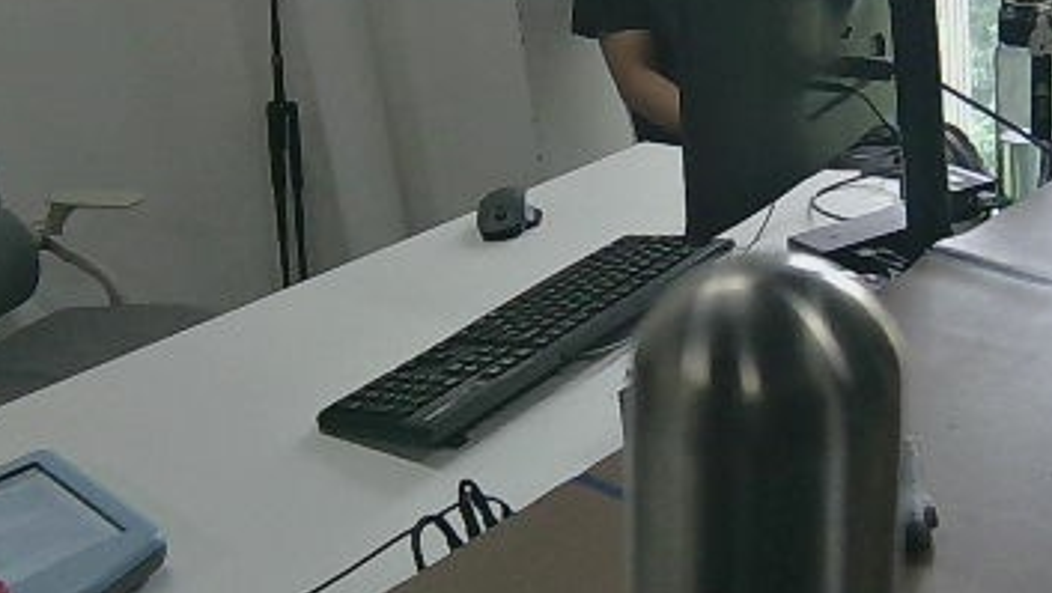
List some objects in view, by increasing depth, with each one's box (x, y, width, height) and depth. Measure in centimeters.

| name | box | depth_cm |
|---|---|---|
| black keyboard | [316, 235, 417, 215] | 114.2 |
| black computer mouse | [477, 185, 65, 56] | 157.3 |

